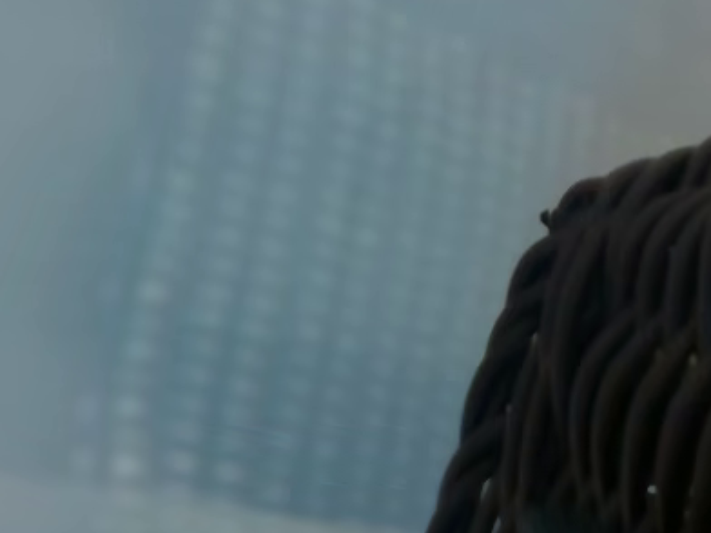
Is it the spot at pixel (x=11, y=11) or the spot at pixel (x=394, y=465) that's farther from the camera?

spot at pixel (x=394, y=465)

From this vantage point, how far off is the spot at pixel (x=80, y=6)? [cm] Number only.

16.4

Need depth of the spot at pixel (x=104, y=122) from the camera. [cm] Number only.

16.8

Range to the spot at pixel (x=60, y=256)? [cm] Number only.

16.5

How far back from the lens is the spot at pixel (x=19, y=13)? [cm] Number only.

15.9

